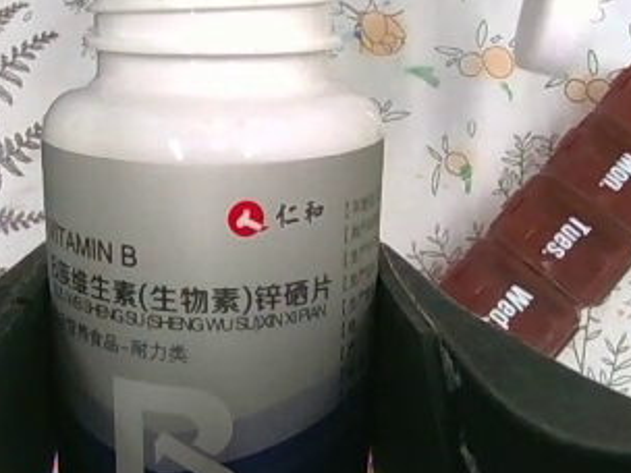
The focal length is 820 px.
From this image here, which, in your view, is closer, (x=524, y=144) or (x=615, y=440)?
(x=615, y=440)

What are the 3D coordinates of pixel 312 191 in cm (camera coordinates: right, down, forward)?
(-0.1, -0.6, 10.3)

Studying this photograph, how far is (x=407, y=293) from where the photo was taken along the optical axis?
0.119 meters

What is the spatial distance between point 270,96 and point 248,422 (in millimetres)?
43

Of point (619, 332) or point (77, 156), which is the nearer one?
point (77, 156)

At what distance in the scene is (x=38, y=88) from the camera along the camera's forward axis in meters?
0.301

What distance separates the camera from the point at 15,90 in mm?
301

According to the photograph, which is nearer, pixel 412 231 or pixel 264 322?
pixel 264 322

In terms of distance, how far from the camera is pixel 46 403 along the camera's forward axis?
0.122 metres

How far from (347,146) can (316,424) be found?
0.127 ft

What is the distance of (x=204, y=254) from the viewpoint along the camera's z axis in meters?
0.101

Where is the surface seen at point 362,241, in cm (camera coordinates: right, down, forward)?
(0.6, 0.0, 11.5)

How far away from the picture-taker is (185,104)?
99 mm

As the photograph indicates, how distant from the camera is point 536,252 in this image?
0.263 meters

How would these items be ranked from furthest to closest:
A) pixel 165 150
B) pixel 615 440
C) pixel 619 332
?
pixel 619 332 > pixel 165 150 > pixel 615 440

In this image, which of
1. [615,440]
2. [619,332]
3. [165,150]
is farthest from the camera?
[619,332]

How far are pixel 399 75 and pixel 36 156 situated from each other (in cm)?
13.8

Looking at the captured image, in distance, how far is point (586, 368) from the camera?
277 millimetres

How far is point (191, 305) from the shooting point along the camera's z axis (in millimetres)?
103

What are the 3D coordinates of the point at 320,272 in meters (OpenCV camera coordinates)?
(0.000, 0.004, 0.108)

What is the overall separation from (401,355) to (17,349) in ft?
0.167
